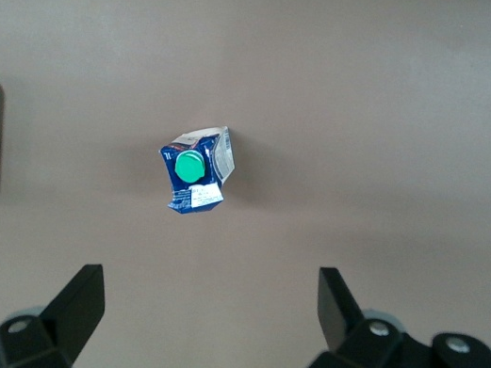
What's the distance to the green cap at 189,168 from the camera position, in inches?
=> 16.1 inches.
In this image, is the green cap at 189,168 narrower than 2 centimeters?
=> No.
